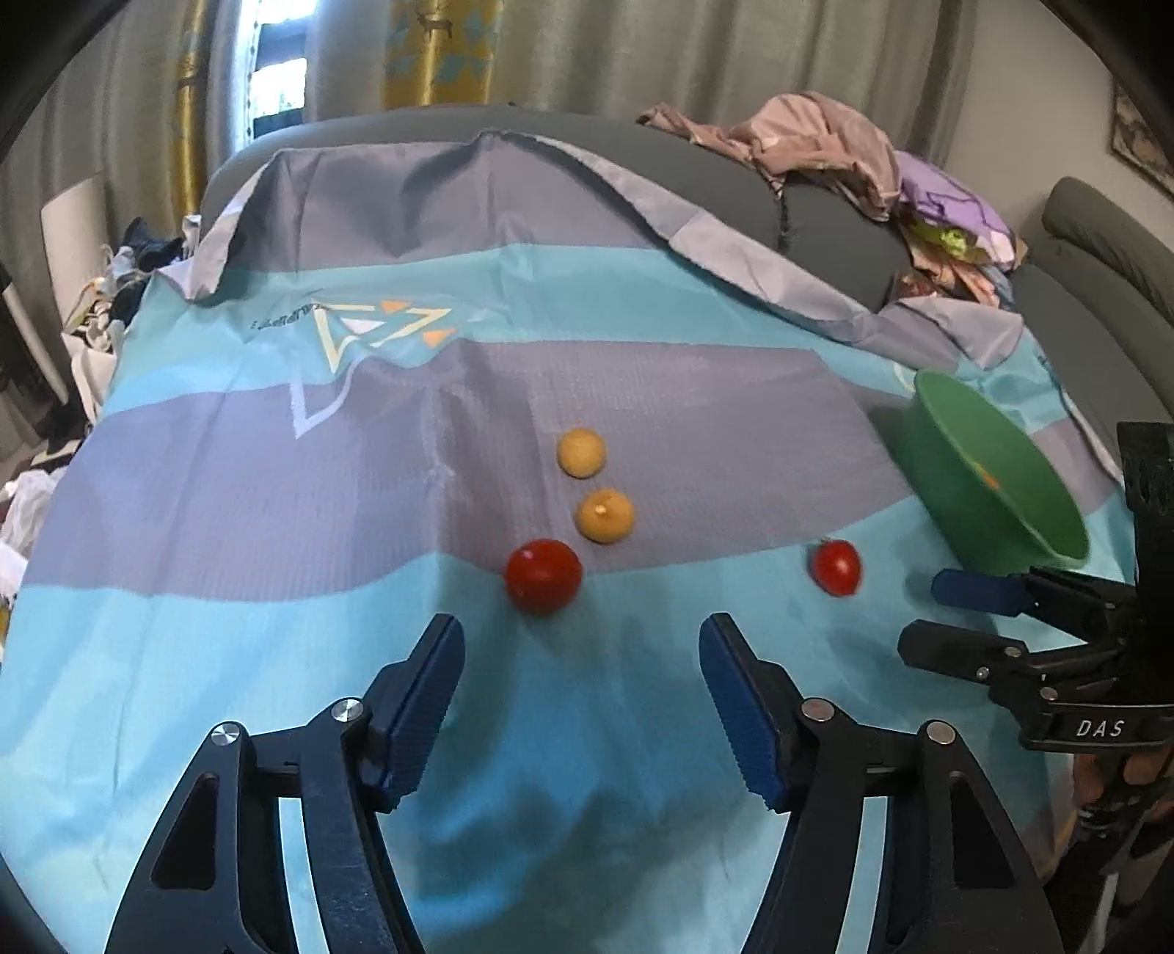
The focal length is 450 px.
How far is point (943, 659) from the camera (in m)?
0.119
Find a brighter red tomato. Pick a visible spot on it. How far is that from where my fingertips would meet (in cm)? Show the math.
Where the fingertips would meet: pixel (584, 621), depth: about 13.1 cm
Brighter red tomato: pixel (544, 571), depth: about 17.6 cm
Forward = object depth - fingertip depth = 17.6 - 13.1 = 4.5 cm
Right of the fingertips: about -1.6 cm
Down from the fingertips: about -0.8 cm
Straight-line distance = sqrt(forward^2 + right^2 + down^2) = sqrt(4.5^2 + (-1.6)^2 + (-0.8)^2) = 4.8 cm
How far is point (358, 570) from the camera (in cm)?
18.0
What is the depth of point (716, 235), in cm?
45.0
